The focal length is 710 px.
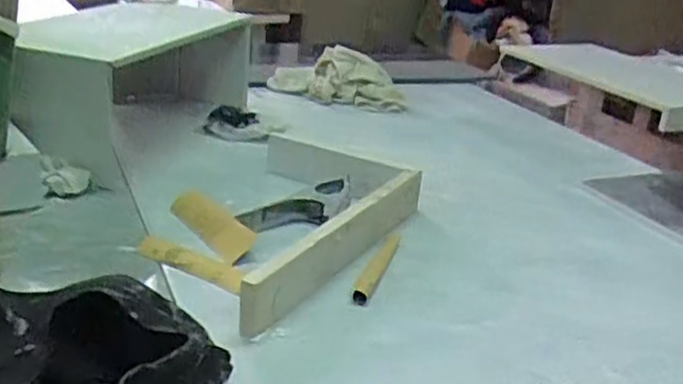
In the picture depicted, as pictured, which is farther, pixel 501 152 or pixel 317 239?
pixel 501 152

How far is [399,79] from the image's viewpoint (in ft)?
4.26

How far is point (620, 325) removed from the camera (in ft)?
2.10

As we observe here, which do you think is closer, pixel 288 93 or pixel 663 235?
pixel 663 235

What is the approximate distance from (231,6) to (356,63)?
1.43 meters

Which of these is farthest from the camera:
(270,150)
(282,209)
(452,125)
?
(452,125)

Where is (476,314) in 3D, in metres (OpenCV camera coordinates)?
(0.120, 0.109, 0.626)

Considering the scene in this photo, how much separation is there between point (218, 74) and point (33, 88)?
12.85 inches

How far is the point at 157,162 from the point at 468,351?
45.2 cm

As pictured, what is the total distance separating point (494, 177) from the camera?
0.92 metres

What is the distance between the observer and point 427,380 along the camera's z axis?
54.0 cm

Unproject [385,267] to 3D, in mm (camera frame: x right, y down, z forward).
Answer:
(42, 73, 684)

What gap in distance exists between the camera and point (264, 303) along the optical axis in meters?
0.57

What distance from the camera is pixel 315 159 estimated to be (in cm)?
80.4

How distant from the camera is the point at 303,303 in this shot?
60.4cm

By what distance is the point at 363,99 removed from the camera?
45.07 inches

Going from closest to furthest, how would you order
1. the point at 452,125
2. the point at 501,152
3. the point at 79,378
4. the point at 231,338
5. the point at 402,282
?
the point at 79,378, the point at 231,338, the point at 402,282, the point at 501,152, the point at 452,125

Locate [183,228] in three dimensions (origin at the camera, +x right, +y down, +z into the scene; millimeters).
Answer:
(-160, 37, 715)

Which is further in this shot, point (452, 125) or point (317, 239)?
point (452, 125)

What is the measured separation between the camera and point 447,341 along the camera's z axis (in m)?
0.59

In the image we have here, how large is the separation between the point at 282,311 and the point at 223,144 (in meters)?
0.39

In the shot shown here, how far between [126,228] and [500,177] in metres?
0.48

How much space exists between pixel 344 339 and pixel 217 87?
0.57 metres
